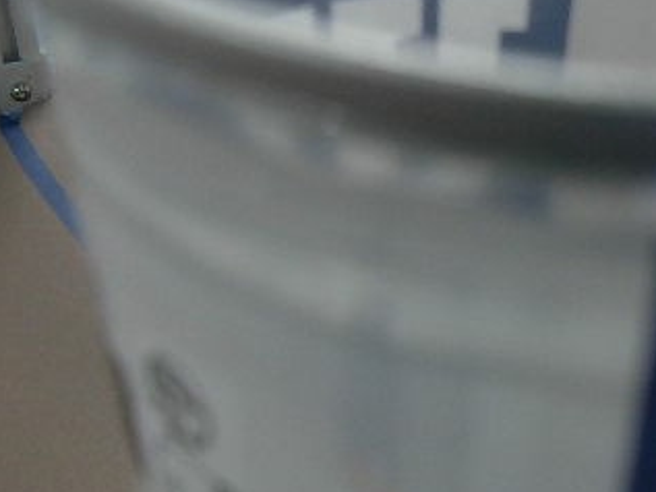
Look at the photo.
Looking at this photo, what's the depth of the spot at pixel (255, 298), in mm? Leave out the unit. 122
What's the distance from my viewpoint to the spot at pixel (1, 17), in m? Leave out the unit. 0.510
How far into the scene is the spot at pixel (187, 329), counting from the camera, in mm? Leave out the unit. 135
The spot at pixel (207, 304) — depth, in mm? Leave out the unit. 129
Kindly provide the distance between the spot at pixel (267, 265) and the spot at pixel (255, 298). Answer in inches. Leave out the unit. 0.2
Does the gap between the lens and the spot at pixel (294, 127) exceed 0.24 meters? no
